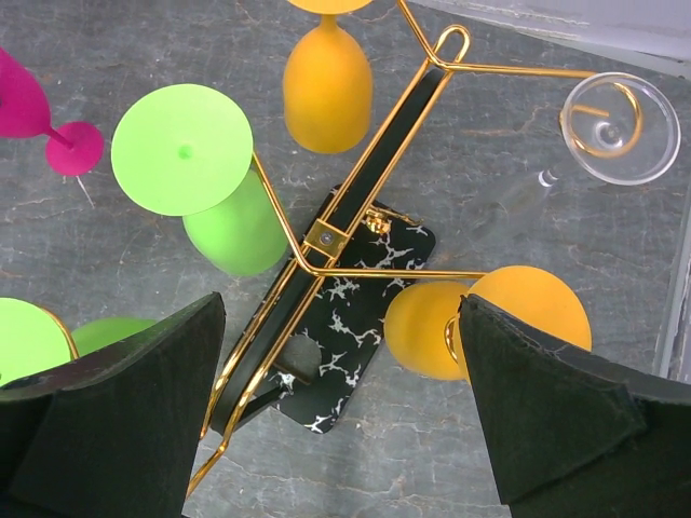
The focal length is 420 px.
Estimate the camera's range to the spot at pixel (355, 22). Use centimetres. 57.1 centimetres
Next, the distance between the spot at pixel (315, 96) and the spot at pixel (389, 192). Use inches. 8.4 inches
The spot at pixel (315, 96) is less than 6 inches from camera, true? No
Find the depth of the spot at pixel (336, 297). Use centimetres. 48.4 centimetres
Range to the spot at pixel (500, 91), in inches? 21.7 inches
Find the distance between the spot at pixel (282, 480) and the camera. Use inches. 18.3 inches
